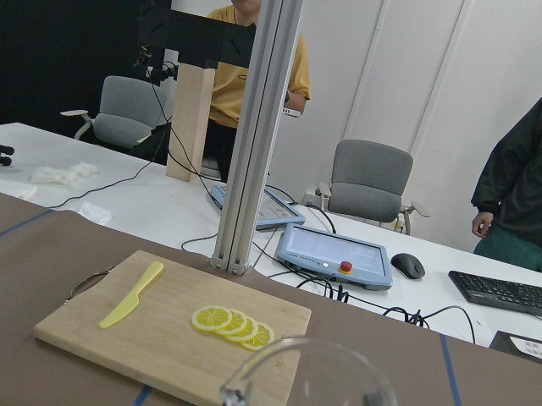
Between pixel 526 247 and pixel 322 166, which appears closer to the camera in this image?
pixel 526 247

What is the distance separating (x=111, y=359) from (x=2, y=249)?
1.090ft

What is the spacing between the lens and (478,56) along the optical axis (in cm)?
220.5

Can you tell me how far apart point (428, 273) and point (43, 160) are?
1267 millimetres

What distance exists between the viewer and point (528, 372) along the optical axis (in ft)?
2.12

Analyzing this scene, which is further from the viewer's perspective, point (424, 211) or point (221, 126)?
point (424, 211)

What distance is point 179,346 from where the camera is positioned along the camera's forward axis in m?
0.52

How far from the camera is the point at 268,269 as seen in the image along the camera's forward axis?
3.179ft

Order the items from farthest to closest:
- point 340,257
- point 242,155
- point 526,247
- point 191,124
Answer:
point 526,247 → point 191,124 → point 340,257 → point 242,155

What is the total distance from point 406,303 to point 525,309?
347 mm

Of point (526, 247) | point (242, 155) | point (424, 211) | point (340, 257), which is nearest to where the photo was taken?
point (242, 155)

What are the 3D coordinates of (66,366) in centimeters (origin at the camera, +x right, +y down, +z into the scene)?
(-25.0, 20.1, 47.5)

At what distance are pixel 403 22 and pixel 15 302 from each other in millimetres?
2321

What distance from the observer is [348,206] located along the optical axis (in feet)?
7.04

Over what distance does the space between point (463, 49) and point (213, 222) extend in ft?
6.17

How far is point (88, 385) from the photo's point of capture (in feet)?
1.50

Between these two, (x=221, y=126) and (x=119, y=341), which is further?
(x=221, y=126)

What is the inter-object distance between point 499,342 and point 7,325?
0.86 metres

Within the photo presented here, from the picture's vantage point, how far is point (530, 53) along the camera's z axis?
215.2 cm

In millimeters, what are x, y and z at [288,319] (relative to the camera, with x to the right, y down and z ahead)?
(26, 186, 617)

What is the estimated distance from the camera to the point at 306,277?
958mm

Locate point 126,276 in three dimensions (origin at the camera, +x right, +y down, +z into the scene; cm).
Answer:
(-23.5, 12.0, 63.2)

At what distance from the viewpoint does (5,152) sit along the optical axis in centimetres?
116.7
